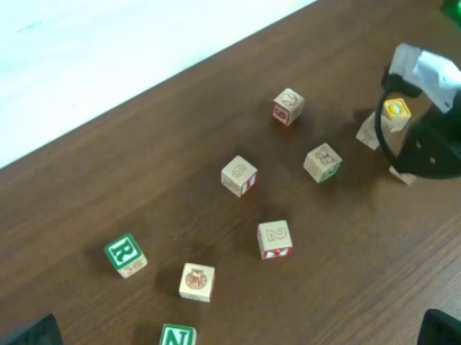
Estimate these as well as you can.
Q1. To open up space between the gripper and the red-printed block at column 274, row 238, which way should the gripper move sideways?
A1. left

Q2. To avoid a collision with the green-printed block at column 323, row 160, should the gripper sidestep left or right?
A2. left

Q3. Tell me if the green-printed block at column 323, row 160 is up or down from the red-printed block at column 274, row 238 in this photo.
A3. up

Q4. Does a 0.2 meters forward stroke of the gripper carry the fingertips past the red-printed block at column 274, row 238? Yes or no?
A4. No

